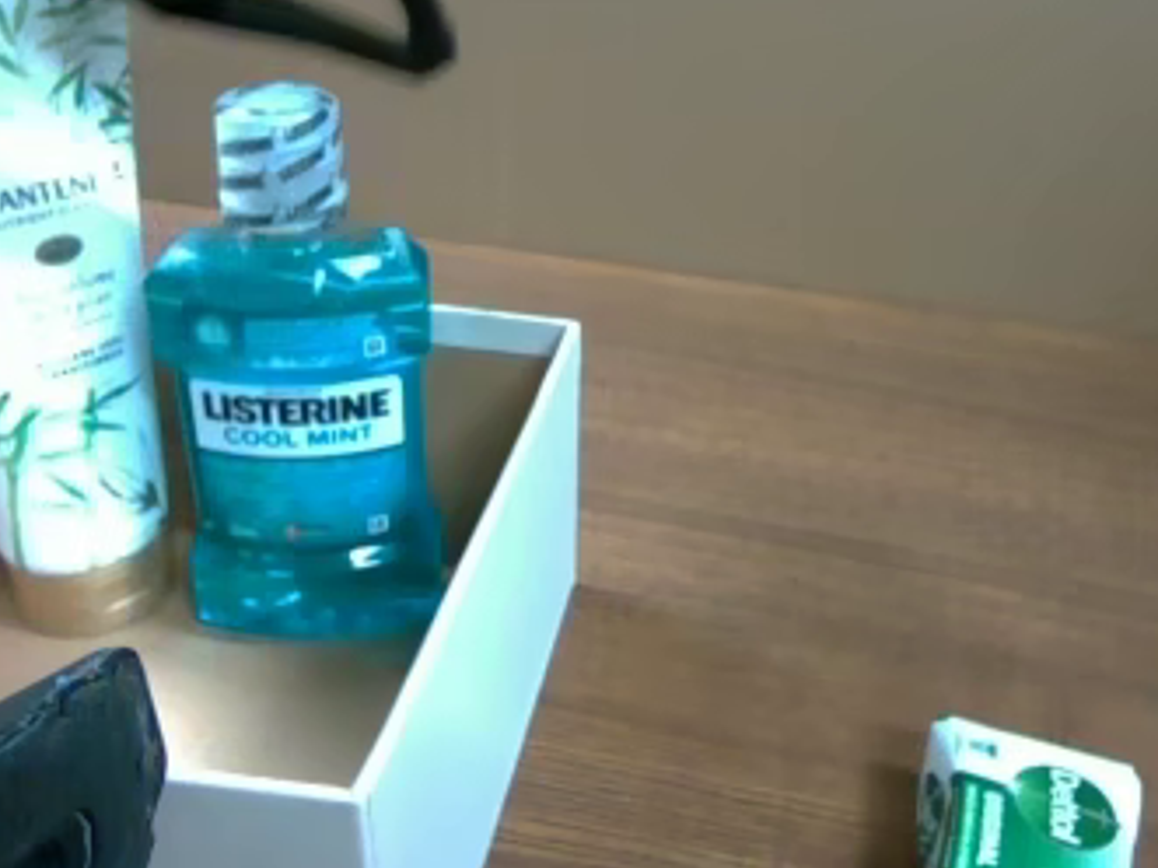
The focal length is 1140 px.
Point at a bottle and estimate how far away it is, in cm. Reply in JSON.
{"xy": [288, 292], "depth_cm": 30.4}
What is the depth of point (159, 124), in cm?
66.4
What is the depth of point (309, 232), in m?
0.30
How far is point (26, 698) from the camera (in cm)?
8.0
